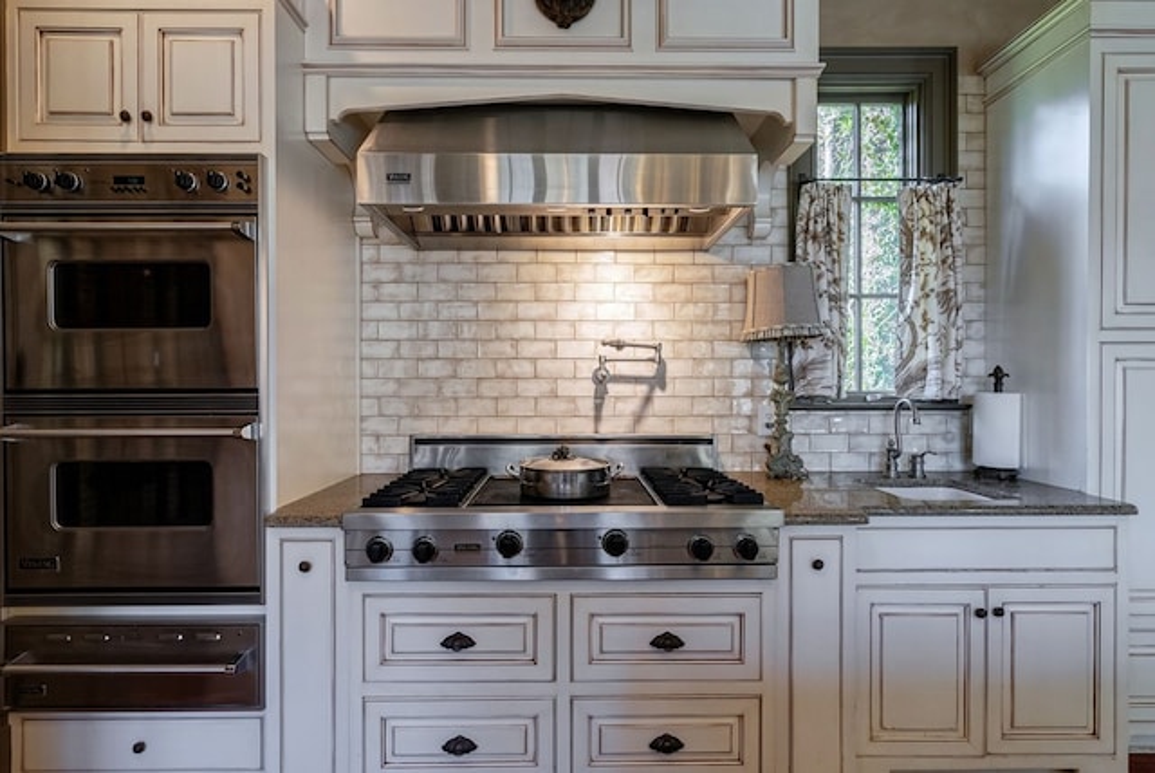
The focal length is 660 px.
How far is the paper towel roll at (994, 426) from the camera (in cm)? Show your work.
Opposite edges: (997, 392), (996, 469)
Actual span ~ 28.5 cm
Apparent span = sqrt((997 - 996)**2 + (469 - 392)**2) = 77 px
Depth = focal length * actual span / apparent span = 660 * 28.5 / 77 = 244.3 cm
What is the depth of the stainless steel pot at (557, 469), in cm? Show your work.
Opposite edges: (506, 469), (621, 469)
Actual span ~ 35.1 cm
Apparent span = 621 - 506 = 115 px
Depth = focal length * actual span / apparent span = 660 * 35.1 / 115 = 201.4 cm
